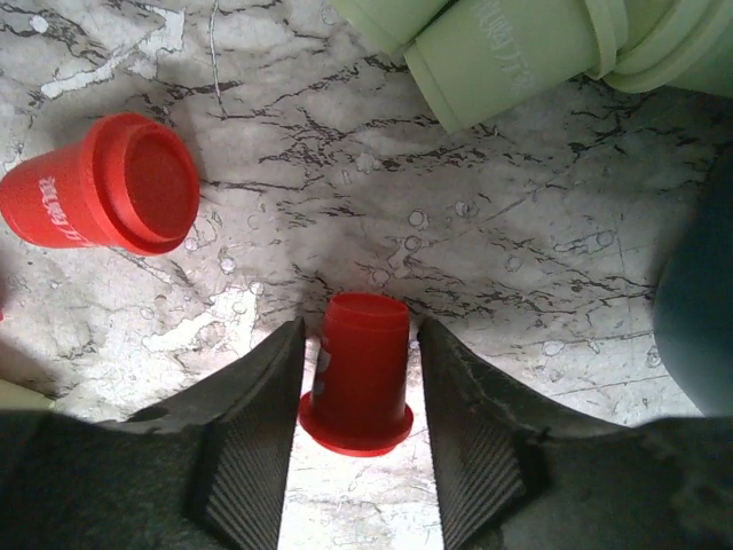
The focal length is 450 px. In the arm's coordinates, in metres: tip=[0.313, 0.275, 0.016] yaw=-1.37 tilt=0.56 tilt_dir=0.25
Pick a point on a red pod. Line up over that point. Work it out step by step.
Red pod: at (355, 411)
Spot straight below the gripper: (351, 332)
Gap right in the picture ≈ 0.003 m
Gap up in the picture ≈ -0.012 m
Picture right, in the arm's axes = (cos(yaw), sin(yaw)) = (cos(-1.37), sin(-1.37)) = (0.199, -0.980)
Picture up, in the arm's axes = (-sin(yaw), cos(yaw)) = (0.980, 0.199)
Move = gap right × picture right + gap up × picture up = 0.003 × (0.199, -0.980) + (-0.012) × (0.980, 0.199) = (-0.011, -0.005) m
New position = tip + move = (0.313, 0.275) + (-0.011, -0.005) = (0.302, 0.270) m
Length of the move = √((-0.011)² + (-0.005)²) = 0.012 m
Lined up before moving (within 0.02 m)? 0.012 < 0.02, so yes
